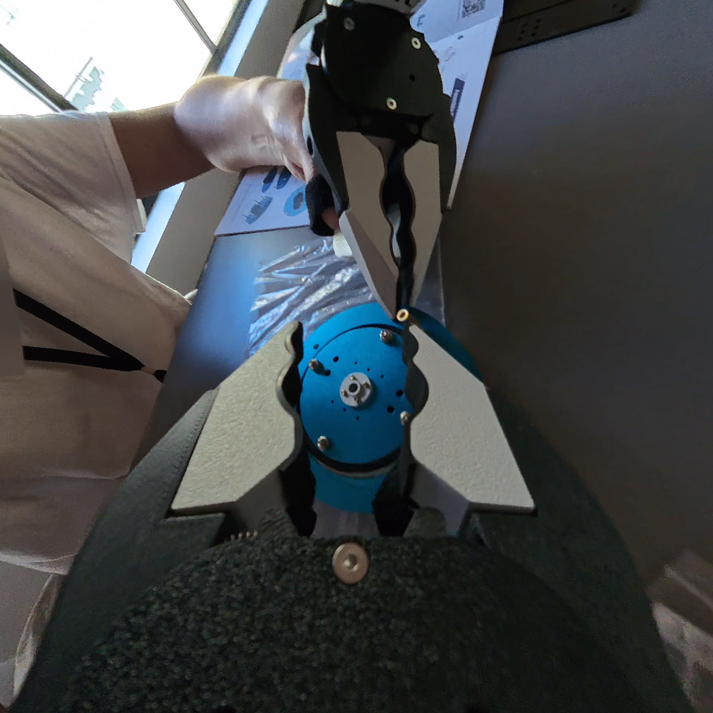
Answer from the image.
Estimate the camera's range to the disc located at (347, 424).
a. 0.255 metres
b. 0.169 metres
b
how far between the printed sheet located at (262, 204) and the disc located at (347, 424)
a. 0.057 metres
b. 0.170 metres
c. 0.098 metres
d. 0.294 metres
d
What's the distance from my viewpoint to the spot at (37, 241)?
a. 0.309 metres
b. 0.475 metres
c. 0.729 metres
a
